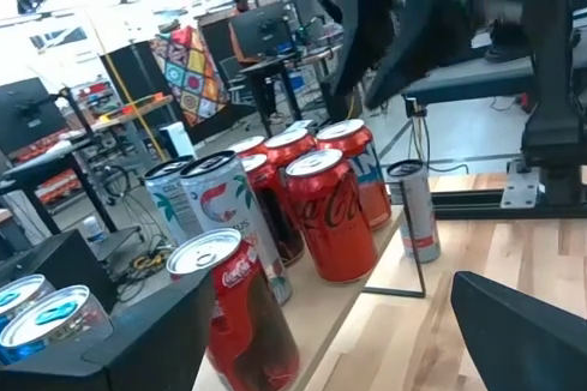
Q: Which side of the red Coca-Cola can located at x=323, y=187, left or right in the image, would need padding to protect it from a sideways knock against the blue-and-silver can located at x=67, y=313?
A: left
Q: In a top-bottom mirrored copy of this photo, which side shows the blue-and-silver can located at x=67, y=313, right or left?
A: left
Q: In a depth image where larger numbers mean farther from the camera, which would have the smaller value, the blue-and-silver can located at x=67, y=313 or the red Coca-Cola can located at x=323, y=187?
A: the blue-and-silver can
